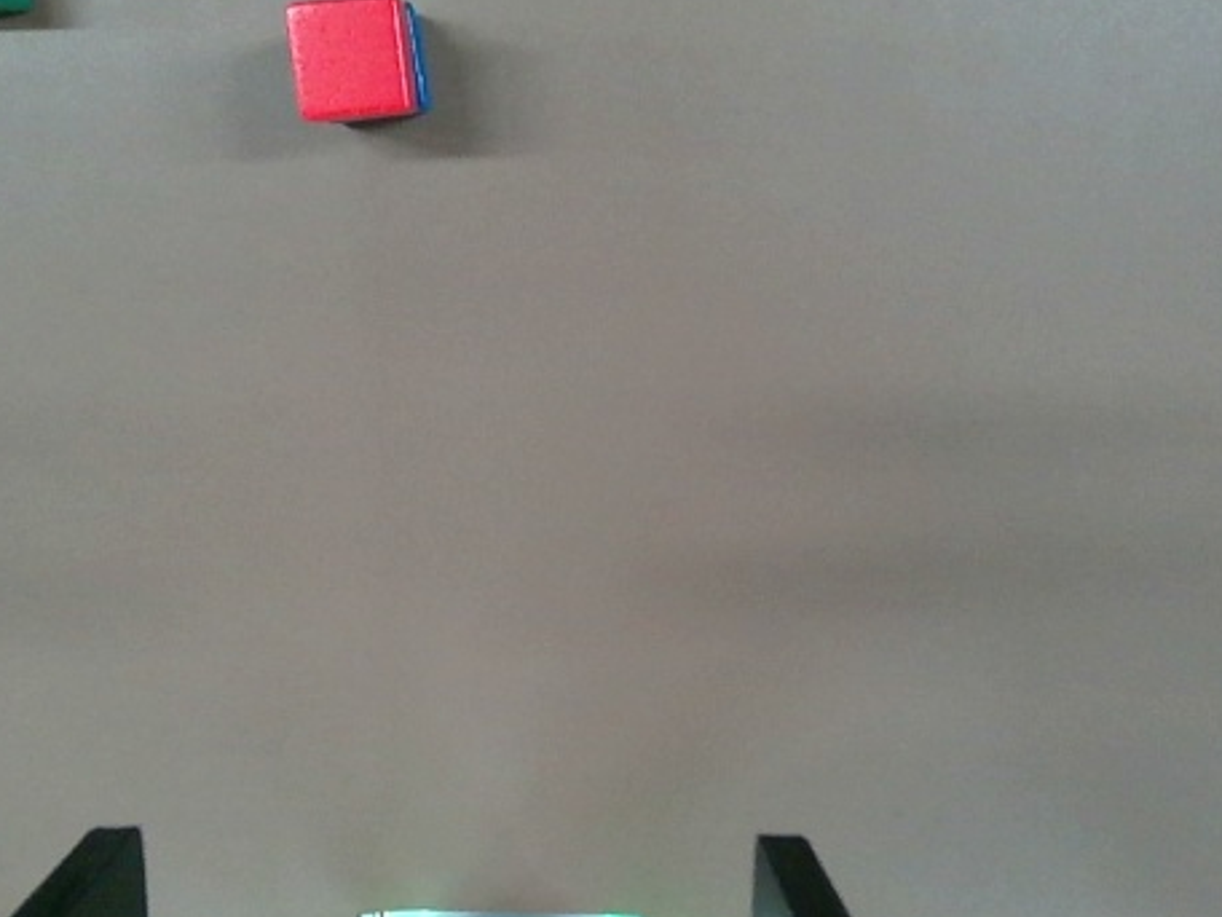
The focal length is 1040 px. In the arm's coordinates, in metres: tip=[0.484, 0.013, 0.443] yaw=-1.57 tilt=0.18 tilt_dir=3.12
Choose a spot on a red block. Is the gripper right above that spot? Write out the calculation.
Red block: pixel (352, 44)
Where the gripper would land: (504, 362)
Offset right in the image ≈ -0.066 m
Offset up in the image ≈ 0.161 m
Image right, in the arm's axes = (cos(yaw), sin(yaw)) = (cos(-1.57), sin(-1.57)) = (0.001, -1.000)
Image up, in the arm's axes = (-sin(yaw), cos(yaw)) = (1.000, 0.001)
Move = offset right · image right + offset up · image up = -0.066 · (0.001, -1.000) + 0.161 · (1.000, 0.001) = (0.161, 0.066) m
Goal = tip + move = (0.484, 0.013) + (0.161, 0.066) = (0.645, 0.079) m
Length of the move = √(0.161² + 0.066²) = 0.174 m
Lined up (within 0.02 m)? 0.174 ≥ 0.02, so no
